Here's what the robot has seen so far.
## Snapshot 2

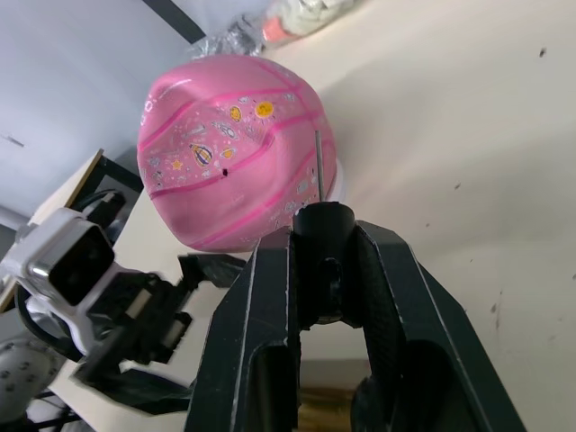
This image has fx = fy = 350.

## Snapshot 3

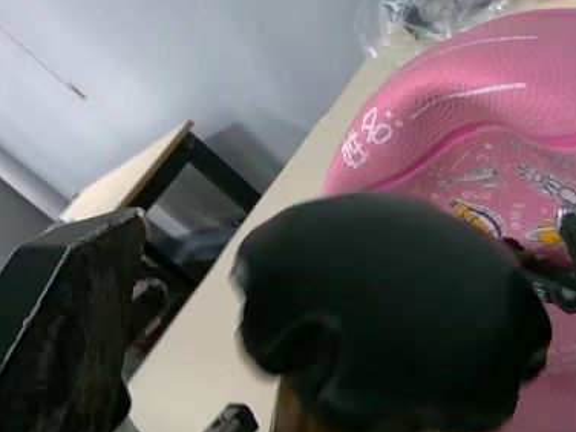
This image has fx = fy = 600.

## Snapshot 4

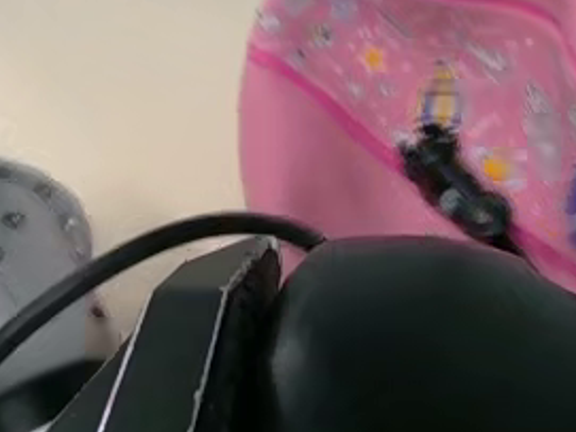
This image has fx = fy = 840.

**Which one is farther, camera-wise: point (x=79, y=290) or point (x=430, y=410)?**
point (x=79, y=290)

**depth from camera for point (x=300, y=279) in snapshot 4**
approximately 3.3 inches

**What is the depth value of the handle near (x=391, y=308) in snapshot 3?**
approximately 3.1 inches

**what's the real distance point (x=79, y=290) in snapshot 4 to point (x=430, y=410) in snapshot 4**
approximately 5.3 inches

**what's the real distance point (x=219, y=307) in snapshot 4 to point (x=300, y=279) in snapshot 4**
approximately 0.5 inches

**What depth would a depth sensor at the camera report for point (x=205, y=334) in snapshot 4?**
approximately 2.8 inches

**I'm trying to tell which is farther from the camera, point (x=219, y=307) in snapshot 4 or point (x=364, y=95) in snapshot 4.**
point (x=364, y=95) in snapshot 4

